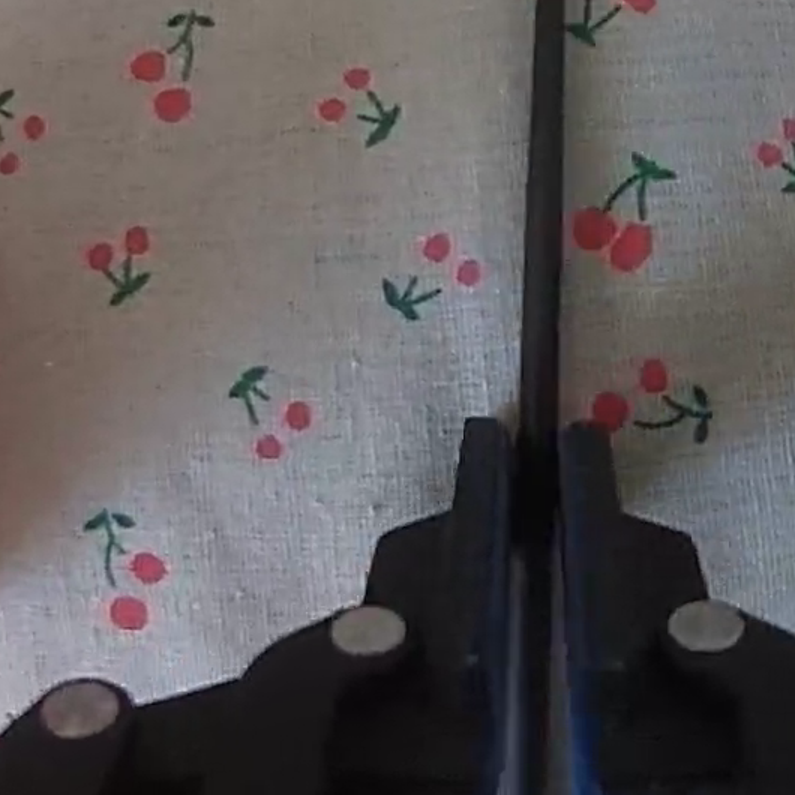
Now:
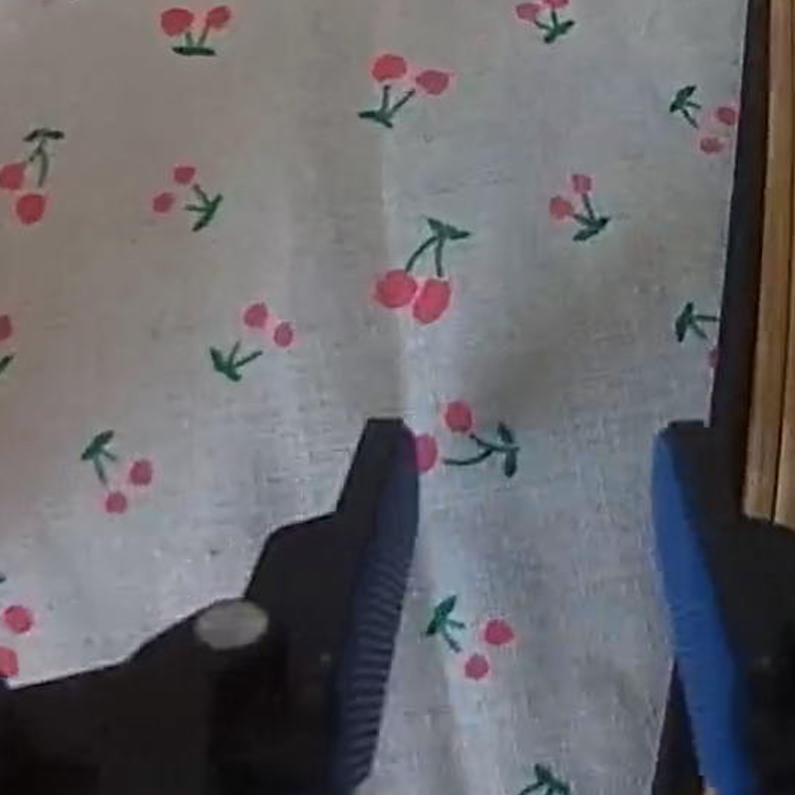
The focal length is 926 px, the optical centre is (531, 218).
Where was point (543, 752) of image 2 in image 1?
hidden
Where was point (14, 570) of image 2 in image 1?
[144, 514]
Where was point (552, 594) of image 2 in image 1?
[729, 567]
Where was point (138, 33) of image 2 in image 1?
out of view
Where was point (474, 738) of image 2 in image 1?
hidden
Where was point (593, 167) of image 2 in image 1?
out of view
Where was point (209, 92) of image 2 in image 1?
out of view
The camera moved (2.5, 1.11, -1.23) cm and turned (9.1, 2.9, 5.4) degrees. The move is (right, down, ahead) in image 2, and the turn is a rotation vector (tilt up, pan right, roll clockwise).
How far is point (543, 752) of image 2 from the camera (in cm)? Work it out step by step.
Match in image 1: hidden, so can't triangulate
Estimated depth ≈ 11.9 cm
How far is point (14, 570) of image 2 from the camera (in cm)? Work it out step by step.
Match in image 1: (144, 514)
Lens distortion: too large to triangulate
Estimated depth ≈ 12.2 cm
